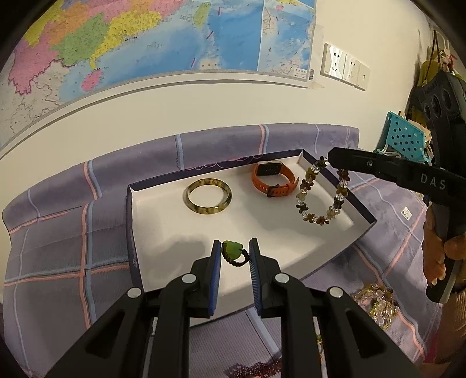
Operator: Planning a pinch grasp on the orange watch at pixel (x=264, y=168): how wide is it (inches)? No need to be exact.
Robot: 3 in
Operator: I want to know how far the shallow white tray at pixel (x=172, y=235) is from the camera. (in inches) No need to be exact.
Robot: 8 in
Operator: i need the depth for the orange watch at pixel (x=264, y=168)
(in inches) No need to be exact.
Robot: 11 in
